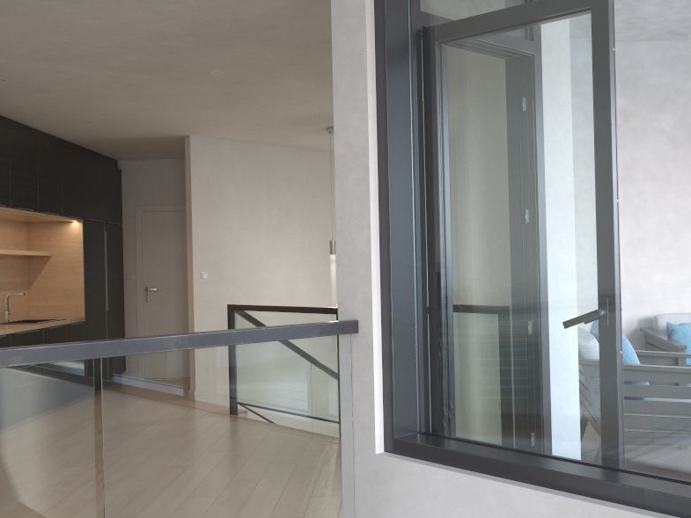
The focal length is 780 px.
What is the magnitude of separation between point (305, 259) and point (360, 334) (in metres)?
6.01

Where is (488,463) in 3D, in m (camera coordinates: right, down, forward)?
(0.47, 0.68, 2.57)

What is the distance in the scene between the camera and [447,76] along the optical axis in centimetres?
286

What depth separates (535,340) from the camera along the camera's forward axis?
101 inches

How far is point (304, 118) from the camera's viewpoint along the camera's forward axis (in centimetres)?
722

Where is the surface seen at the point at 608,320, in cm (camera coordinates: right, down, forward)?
(81, 19, 237)

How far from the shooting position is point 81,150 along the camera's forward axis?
860 centimetres

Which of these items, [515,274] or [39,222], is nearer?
[515,274]

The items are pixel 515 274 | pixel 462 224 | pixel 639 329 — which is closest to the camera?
pixel 639 329

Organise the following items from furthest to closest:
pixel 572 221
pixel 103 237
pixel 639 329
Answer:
pixel 103 237
pixel 572 221
pixel 639 329

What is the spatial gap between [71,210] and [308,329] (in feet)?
19.9

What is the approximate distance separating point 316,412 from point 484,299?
74cm

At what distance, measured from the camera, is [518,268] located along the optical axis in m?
2.63

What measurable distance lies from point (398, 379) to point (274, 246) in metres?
5.86

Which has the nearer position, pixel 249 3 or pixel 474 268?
pixel 474 268

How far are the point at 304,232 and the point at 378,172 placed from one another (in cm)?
603

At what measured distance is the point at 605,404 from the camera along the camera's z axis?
2.38m

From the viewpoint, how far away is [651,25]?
89.2 inches

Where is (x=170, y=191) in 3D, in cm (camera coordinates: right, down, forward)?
(-214, -83, 965)

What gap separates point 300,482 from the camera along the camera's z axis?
281 centimetres

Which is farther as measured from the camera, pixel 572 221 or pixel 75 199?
pixel 75 199

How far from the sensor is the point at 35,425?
2.21 metres

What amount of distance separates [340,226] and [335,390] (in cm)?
64
